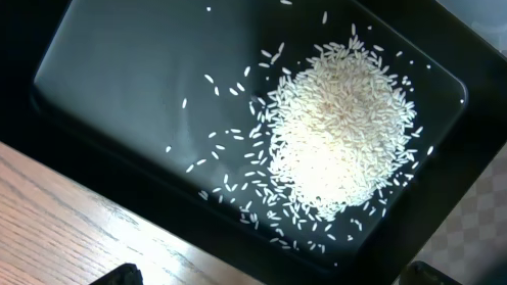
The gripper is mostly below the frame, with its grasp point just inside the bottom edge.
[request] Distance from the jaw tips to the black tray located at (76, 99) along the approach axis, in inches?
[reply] 5.3
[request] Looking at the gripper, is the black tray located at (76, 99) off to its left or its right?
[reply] left
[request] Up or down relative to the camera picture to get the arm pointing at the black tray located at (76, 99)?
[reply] up
